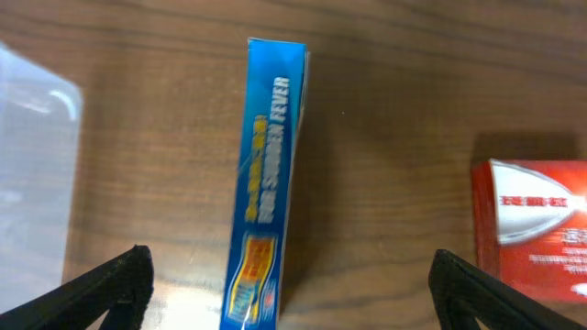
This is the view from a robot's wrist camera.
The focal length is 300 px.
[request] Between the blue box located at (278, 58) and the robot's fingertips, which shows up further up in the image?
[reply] The blue box located at (278, 58).
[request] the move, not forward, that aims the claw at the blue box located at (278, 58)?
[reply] Left 0.6 centimetres; up 6.0 centimetres.
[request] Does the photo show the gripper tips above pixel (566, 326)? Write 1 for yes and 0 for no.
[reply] 1.
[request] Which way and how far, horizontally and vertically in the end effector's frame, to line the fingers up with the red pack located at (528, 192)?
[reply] Right 14.8 centimetres; down 2.1 centimetres.
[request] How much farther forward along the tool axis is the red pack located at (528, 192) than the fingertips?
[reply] 8.9 centimetres.
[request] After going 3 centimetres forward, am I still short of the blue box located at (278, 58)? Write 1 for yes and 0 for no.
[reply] 1
